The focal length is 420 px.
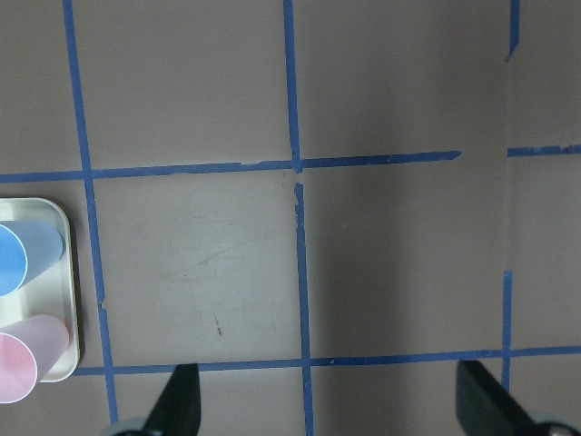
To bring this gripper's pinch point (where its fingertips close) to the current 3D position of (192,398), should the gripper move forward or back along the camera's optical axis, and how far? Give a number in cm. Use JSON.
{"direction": "back", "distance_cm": 2.5}

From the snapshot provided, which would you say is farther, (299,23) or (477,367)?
(299,23)

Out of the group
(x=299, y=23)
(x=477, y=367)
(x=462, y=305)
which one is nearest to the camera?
(x=477, y=367)

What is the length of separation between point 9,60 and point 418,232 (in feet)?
1.623

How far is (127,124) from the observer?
46.9cm

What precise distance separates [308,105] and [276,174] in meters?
0.084

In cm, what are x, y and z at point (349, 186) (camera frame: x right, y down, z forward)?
(6.2, -3.5, 47.7)

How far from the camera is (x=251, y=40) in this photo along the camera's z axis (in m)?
0.455

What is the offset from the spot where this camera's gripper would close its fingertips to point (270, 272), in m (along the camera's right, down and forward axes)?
(-0.039, 0.006, 0.331)

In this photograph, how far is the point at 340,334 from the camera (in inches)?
19.76

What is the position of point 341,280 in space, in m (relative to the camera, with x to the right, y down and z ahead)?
(0.055, 0.074, 0.492)

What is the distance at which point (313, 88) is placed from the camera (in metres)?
0.462

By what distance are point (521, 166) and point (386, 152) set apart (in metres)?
0.153

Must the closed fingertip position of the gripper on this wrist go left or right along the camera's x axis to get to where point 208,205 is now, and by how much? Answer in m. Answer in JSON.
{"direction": "left", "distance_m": 0.111}

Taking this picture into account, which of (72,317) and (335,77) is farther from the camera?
(72,317)

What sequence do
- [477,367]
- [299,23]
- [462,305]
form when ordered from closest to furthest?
1. [477,367]
2. [299,23]
3. [462,305]

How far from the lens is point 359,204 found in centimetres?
48.0

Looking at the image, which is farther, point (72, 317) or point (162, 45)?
point (72, 317)

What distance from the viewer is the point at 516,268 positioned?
1.602 feet

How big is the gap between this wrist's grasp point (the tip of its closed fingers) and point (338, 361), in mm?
367

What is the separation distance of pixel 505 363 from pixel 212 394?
0.356 metres

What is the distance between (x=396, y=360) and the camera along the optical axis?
1.659 ft

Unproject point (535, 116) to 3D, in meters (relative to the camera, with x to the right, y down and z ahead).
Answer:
(0.266, -0.111, 0.464)

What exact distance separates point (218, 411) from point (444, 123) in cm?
43.4

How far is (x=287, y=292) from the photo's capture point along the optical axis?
1.625 ft

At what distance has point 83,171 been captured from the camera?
477mm

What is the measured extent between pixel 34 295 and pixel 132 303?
0.116 meters
